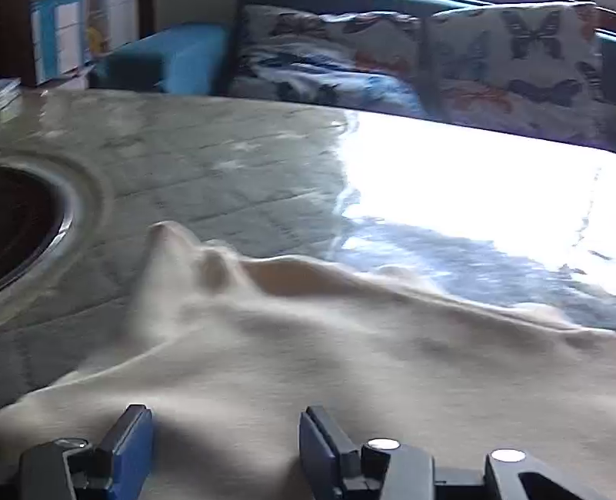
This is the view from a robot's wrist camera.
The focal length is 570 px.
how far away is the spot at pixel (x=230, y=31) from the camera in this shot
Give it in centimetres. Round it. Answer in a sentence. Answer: The spot at pixel (x=230, y=31) lies at roughly 189 centimetres from the camera.
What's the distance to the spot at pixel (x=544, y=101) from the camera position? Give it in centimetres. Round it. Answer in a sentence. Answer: From the lens, the spot at pixel (x=544, y=101) is about 175 centimetres away.
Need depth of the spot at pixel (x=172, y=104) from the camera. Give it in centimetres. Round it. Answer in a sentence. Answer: The camera's distance to the spot at pixel (x=172, y=104) comes out to 56 centimetres.
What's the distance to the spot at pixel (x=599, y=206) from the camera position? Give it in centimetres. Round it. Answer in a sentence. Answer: From the viewpoint of this photo, the spot at pixel (x=599, y=206) is 42 centimetres away.
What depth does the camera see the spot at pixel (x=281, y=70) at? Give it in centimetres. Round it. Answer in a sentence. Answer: From the lens, the spot at pixel (x=281, y=70) is about 171 centimetres away.
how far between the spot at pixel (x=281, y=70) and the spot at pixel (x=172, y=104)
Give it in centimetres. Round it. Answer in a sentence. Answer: In the real scene, the spot at pixel (x=281, y=70) and the spot at pixel (x=172, y=104) are separated by 123 centimetres, point to point.
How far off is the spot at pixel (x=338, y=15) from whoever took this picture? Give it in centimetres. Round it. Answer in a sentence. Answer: In this image, the depth of the spot at pixel (x=338, y=15) is roughly 187 centimetres.
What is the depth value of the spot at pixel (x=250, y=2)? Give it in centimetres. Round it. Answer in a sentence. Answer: The depth at the spot at pixel (x=250, y=2) is 193 centimetres.
